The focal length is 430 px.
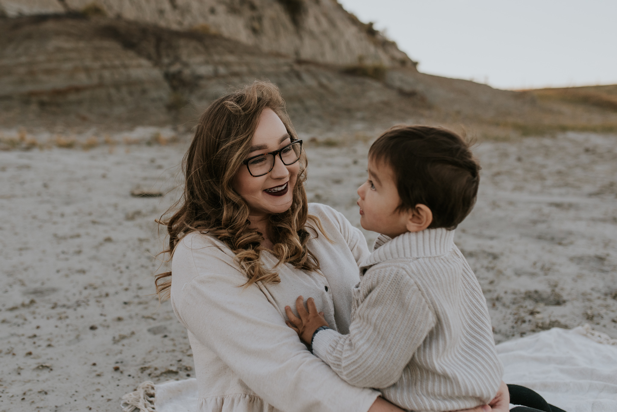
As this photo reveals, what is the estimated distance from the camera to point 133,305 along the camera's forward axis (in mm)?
4035

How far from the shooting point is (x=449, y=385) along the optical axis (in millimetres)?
1411

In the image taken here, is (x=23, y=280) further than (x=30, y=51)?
No

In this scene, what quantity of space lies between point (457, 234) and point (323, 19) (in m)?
22.4

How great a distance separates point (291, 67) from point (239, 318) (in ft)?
61.7

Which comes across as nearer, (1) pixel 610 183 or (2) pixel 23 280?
(2) pixel 23 280

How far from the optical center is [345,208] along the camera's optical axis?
6730mm

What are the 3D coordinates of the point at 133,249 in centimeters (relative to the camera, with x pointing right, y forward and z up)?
(-212, 518, -53)

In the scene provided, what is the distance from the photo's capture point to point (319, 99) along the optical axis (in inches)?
705

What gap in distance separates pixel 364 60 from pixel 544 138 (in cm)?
1338

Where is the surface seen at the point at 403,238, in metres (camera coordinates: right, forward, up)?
(0.33, 1.46, -0.11)

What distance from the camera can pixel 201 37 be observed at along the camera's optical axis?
1847 cm

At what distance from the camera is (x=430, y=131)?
1478 millimetres

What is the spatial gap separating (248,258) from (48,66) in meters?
16.0

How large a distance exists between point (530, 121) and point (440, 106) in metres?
4.48

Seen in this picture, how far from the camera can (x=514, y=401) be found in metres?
2.08

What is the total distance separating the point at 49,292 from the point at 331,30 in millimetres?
24006

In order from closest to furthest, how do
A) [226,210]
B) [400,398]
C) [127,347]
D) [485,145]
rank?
1. [400,398]
2. [226,210]
3. [127,347]
4. [485,145]

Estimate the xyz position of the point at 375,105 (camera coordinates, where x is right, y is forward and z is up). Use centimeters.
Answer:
(296, 1895, 448)

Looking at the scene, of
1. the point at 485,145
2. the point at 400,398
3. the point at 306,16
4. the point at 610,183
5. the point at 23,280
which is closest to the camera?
the point at 400,398

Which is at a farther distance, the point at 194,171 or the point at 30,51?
the point at 30,51

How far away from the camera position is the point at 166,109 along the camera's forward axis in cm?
1525

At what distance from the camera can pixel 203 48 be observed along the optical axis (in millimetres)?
17828
